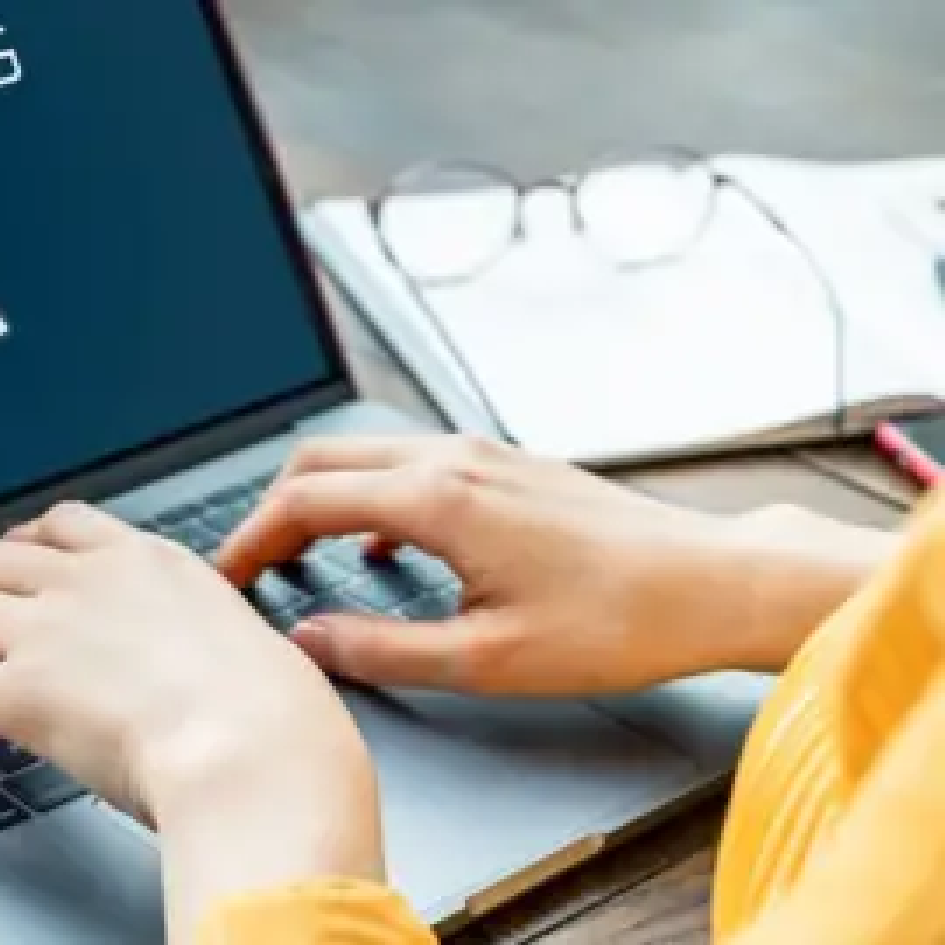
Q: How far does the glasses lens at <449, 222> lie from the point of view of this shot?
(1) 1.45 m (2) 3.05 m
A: 1
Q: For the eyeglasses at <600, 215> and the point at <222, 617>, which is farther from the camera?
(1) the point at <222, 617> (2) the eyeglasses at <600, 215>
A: 2
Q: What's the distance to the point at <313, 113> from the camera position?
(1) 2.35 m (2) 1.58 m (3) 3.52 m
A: 2
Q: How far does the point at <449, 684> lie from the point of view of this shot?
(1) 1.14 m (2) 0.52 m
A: 1
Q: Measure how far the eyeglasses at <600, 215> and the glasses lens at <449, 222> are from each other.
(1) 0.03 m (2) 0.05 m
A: 2
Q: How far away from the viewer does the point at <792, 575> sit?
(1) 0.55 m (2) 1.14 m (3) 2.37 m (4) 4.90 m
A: 2
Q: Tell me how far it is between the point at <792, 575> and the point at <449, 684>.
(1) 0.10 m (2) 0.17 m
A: 1
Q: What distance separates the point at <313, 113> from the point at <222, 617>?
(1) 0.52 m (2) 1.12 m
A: 1
